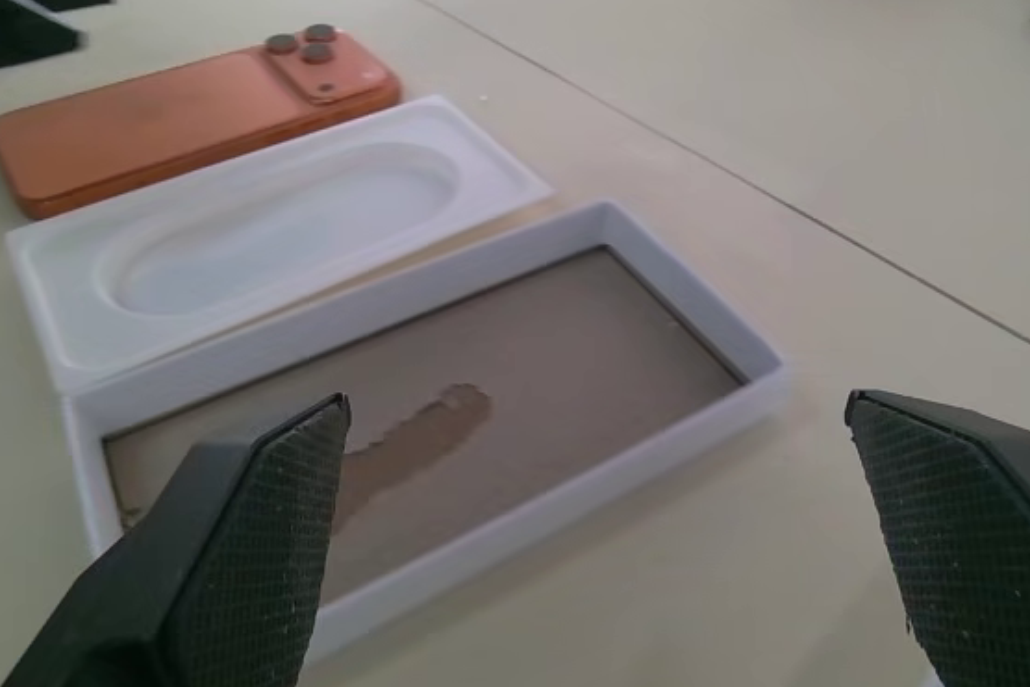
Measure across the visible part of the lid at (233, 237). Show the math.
True size ~ 18.4 cm
Edges: (32, 315), (490, 139)
Size in pixels = sqrt((490 - 32)**2 + (315 - 139)**2) = 491 px
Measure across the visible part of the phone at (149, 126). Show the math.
True size ~ 16.1 cm
Edges: (5, 172), (372, 57)
Size in pixels = sqrt((372 - 5)**2 + (172 - 57)**2) = 385 px
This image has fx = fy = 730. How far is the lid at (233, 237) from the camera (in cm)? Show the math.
Depth = focal length * true size / size in pixels = 730 * 18.4 / 491 = 27.4 cm
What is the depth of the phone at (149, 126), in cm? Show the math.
Depth = focal length * true size / size in pixels = 730 * 16.1 / 385 = 30.5 cm
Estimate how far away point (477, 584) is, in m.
0.179
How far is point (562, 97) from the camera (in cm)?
35.4
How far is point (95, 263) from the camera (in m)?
0.260
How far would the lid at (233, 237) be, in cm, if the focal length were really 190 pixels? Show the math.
Depth = focal length * true size / size in pixels = 190 * 18.4 / 491 = 7.1 cm
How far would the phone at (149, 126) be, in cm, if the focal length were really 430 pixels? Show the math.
Depth = focal length * true size / size in pixels = 430 * 16.1 / 385 = 18.0 cm
